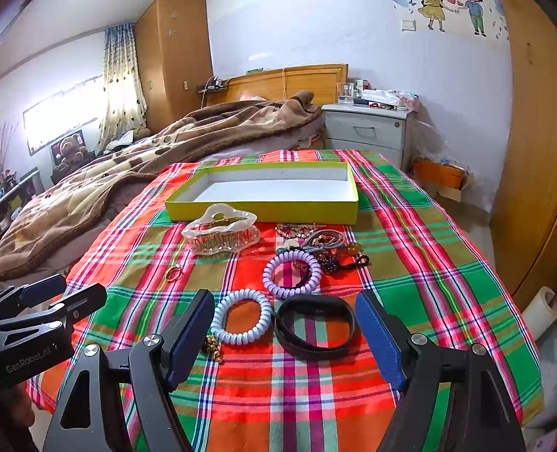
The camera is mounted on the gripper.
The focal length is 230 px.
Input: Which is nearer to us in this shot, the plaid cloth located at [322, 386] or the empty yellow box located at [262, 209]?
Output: the plaid cloth
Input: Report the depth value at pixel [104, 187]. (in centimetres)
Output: 65.7 cm
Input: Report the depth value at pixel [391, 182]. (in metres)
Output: 0.374 m
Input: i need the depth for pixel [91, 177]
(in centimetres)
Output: 94.4 cm
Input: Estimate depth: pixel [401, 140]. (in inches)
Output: 32.8 in
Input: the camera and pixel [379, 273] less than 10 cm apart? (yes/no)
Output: no
